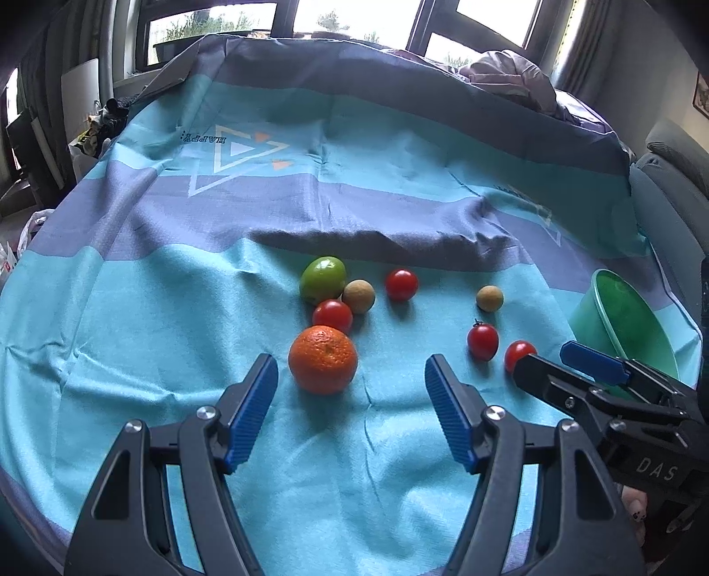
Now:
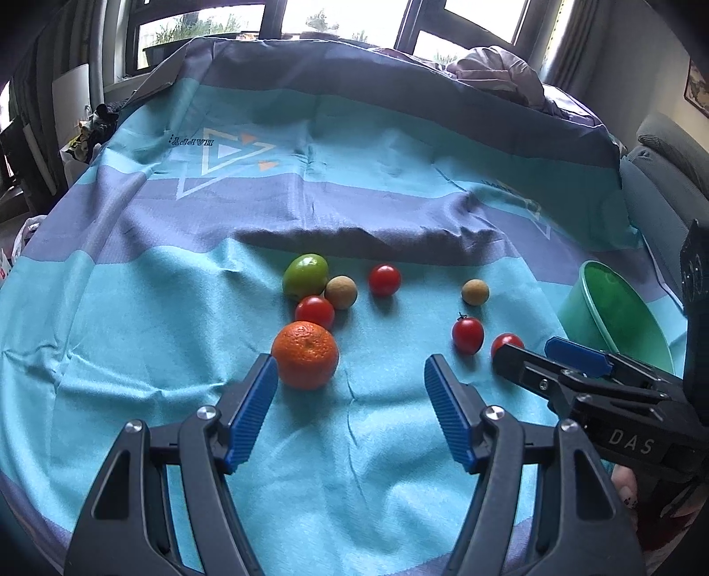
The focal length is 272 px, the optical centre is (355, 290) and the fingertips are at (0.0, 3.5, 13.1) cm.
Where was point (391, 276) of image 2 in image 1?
[408, 281]
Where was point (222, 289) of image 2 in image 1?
[238, 290]
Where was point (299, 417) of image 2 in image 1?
[315, 422]
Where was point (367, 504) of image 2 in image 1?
[384, 510]
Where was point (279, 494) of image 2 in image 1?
[296, 500]
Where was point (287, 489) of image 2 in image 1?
[303, 495]
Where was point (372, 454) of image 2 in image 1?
[390, 460]
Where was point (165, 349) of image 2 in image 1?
[179, 351]
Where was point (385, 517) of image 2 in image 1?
[401, 523]
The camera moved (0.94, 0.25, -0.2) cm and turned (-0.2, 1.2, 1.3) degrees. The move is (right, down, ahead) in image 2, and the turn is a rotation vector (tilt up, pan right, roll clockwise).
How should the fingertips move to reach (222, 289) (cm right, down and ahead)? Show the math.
Match in image 1: (238, 290)
Lens distortion: too large to triangulate
Depth ≈ 16.9 cm
Right of the camera ≈ -9.0 cm
Down from the camera ≈ -0.1 cm
Offset = (right, down, depth) − fingertips = (-9.0, -0.1, 16.9) − (0.0, 3.5, 13.1) = (-9.0, -3.6, 3.8) cm
Would closing now pinch that exact spot? no
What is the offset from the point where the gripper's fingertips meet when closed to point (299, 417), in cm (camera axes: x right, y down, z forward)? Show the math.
Match in image 1: (315, 422)
Lens distortion: too large to triangulate
Depth ≈ 15.4 cm
Right of the camera ≈ -3.5 cm
Down from the camera ≈ 7.9 cm
Offset = (right, down, depth) − fingertips = (-3.5, 7.9, 15.4) − (0.0, 3.5, 13.1) = (-3.5, 4.4, 2.3) cm
Would closing now pinch that exact spot? no
